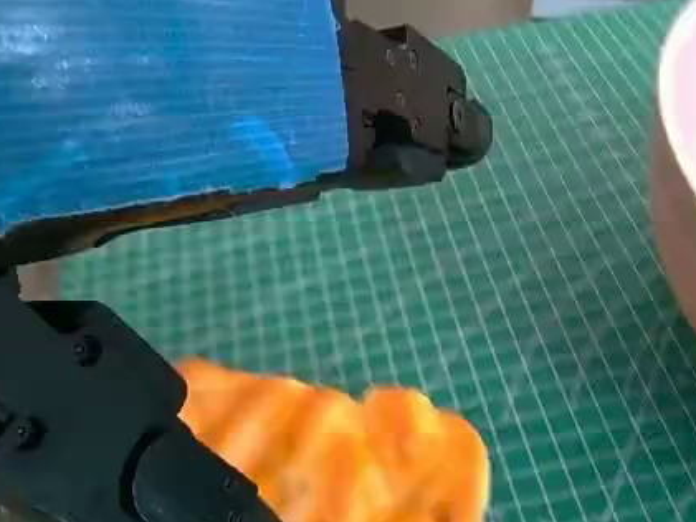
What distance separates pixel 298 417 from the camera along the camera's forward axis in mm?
190

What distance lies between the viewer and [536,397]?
0.762 feet

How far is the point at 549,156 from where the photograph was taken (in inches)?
12.12

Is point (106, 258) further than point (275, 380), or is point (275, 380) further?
point (106, 258)

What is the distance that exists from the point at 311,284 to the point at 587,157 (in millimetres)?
144

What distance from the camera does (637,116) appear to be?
0.32m

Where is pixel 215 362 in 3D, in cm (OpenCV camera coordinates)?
(-5.2, 4.0, 25.4)

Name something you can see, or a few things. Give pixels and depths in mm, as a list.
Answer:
- long loaf (349, 481): 178 mm

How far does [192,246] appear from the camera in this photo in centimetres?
29.3

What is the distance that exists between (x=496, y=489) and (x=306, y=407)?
0.07 m

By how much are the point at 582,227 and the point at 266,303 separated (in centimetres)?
13.9

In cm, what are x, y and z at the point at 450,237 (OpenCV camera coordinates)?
(4.5, -1.0, 28.3)

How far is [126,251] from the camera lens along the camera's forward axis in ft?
0.97

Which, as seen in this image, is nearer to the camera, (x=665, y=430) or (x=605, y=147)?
(x=665, y=430)

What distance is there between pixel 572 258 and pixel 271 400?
0.14 metres

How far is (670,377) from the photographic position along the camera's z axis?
23.2cm

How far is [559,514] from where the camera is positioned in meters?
0.21
